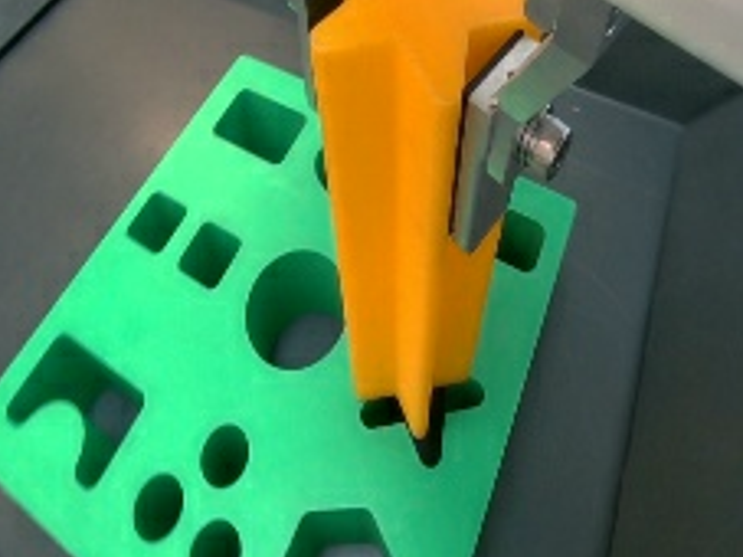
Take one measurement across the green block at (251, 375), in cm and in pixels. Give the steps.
Real span ≈ 23.0 cm
Opposite edges: (67, 293), (492, 483)
Apparent span = √((492 − 67)² + (483 − 293)²) = 466 px
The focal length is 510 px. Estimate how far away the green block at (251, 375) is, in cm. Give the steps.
Distance from the camera = focal length × real span / apparent span = 510 × 23.0 / 466 = 25.2 cm
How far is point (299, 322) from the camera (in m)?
0.311
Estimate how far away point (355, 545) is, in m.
0.255
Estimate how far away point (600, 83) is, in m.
0.379
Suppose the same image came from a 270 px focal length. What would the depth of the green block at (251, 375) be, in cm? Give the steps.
Distance from the camera = focal length × real span / apparent span = 270 × 23.0 / 466 = 13.3 cm
